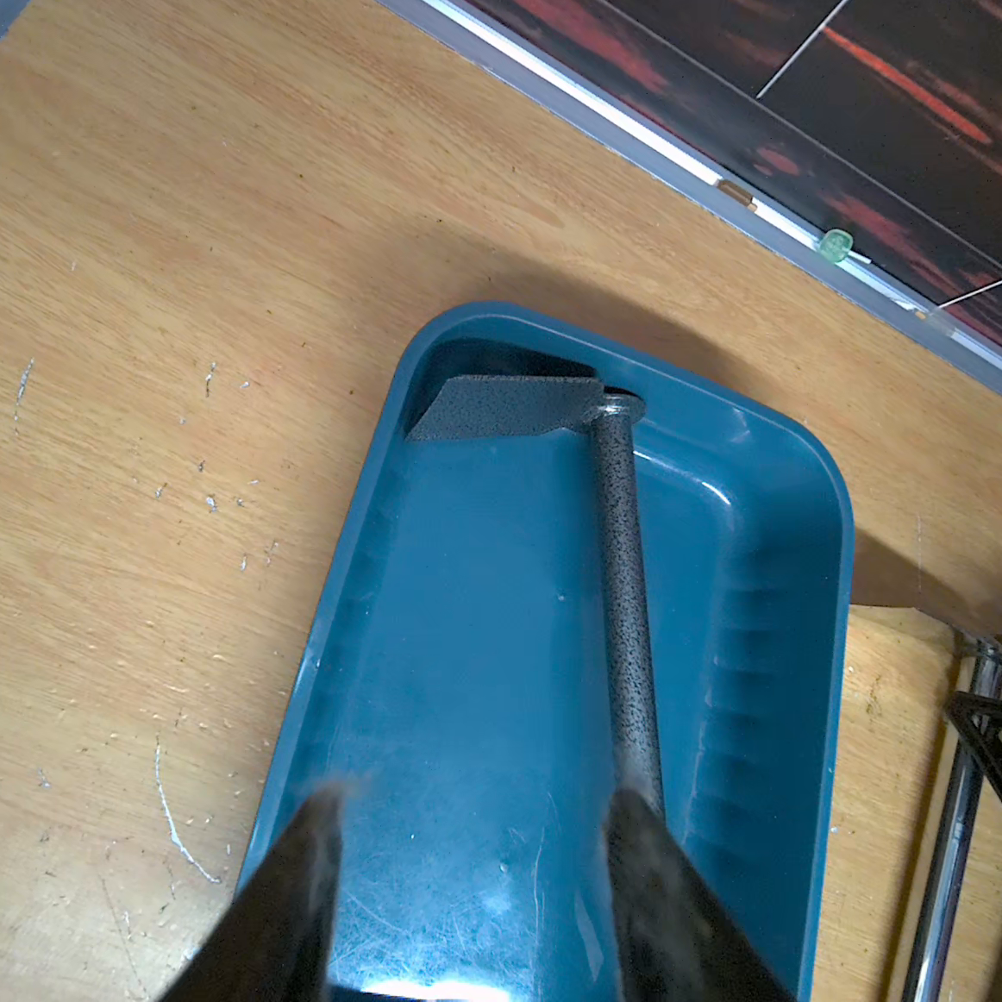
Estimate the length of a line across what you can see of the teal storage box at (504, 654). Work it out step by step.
Real size ~ 25.0 cm
Edge pixels: (310, 634), (842, 691)
Size in pixels = sqrt((842 - 310)**2 + (691 - 634)**2) = 535 px
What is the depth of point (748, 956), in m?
0.063
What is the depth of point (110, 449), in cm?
29.1
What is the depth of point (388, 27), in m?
0.371
